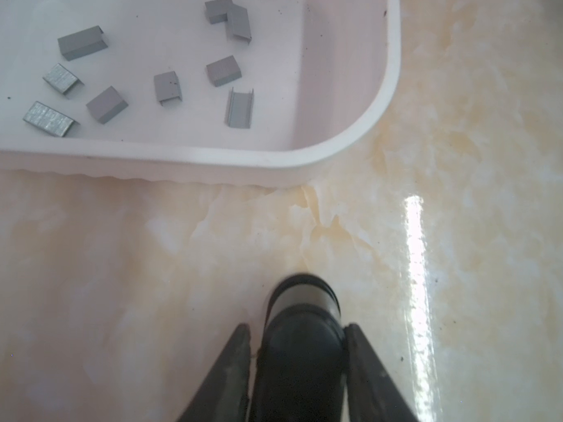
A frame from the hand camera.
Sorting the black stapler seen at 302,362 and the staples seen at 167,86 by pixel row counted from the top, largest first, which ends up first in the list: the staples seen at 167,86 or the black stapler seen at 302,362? the black stapler
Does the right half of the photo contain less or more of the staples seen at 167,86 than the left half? less
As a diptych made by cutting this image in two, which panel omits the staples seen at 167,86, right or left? right
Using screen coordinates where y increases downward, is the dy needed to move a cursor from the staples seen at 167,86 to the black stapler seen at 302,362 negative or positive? positive
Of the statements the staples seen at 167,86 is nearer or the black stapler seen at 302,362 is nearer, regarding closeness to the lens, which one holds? the black stapler is nearer
